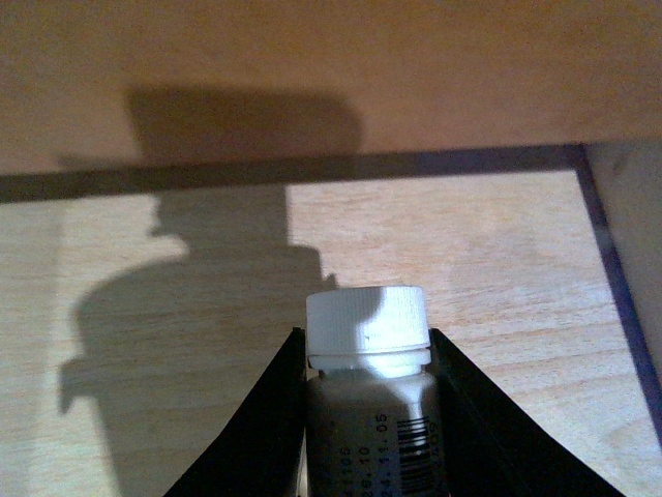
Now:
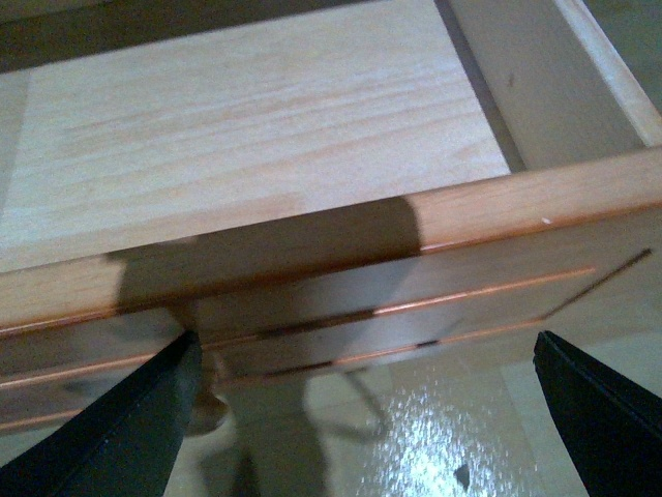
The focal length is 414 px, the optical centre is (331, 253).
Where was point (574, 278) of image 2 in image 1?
out of view
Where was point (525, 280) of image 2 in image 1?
out of view
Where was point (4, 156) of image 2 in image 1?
[35, 345]
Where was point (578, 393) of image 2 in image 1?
on the gripper
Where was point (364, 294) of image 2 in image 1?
out of view
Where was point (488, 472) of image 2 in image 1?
out of view
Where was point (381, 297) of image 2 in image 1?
out of view
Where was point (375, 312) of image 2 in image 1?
out of view
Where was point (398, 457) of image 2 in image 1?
out of view
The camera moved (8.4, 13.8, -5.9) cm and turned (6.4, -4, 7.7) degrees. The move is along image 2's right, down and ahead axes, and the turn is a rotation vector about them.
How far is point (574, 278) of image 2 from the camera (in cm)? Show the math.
Same point in image 1: out of view, so can't triangulate
Depth by eye ~ 12.4 cm
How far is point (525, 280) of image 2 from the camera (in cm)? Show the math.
Same point in image 1: out of view, so can't triangulate
Depth by eye ~ 11.5 cm
